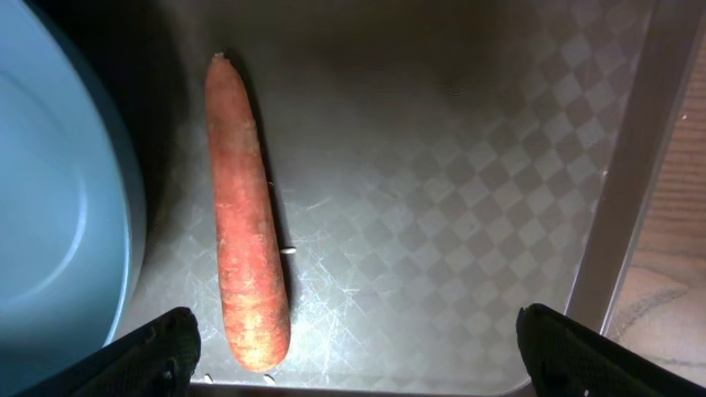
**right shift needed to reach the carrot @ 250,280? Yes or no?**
no

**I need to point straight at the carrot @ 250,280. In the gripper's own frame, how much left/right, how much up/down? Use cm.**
left: 4.2cm / down: 2.3cm

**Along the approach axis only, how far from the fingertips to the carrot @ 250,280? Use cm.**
4.7cm

